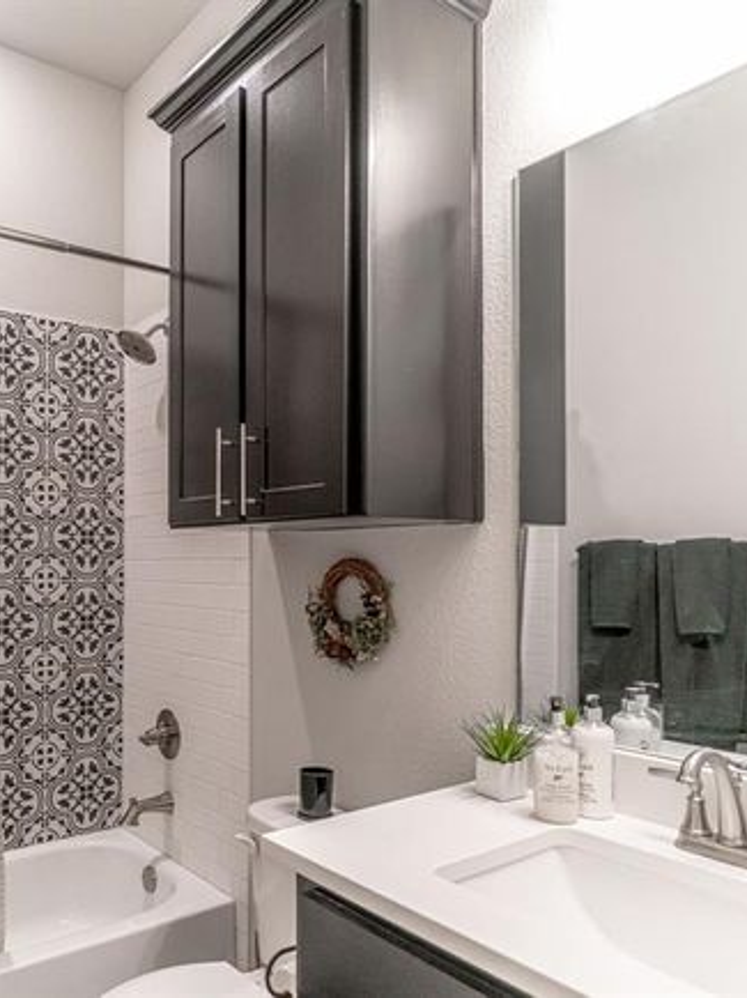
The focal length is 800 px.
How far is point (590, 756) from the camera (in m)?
1.187
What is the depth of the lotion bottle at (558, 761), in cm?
117.3
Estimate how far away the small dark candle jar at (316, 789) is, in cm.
160.6
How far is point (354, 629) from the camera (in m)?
1.726
